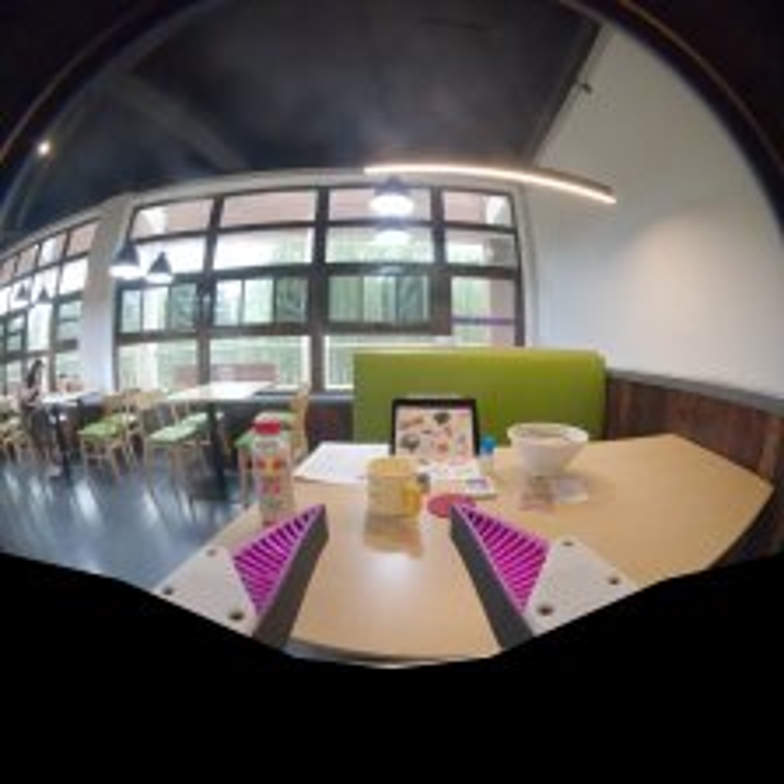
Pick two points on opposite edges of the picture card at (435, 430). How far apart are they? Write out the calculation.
True size ~ 22.7 cm
Endpoints: (393, 430), (477, 430)
Size in the image = 477 - 393 = 84 px
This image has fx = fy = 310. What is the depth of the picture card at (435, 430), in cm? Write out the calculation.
Depth = focal length * true size / size in the image = 310 * 22.7 / 84 = 83.8 cm
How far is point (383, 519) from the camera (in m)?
0.46
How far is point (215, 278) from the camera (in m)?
2.71
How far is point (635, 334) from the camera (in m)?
1.30
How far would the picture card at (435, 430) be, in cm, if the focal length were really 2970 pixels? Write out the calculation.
Depth = focal length * true size / size in the image = 2970 * 22.7 / 84 = 802.6 cm
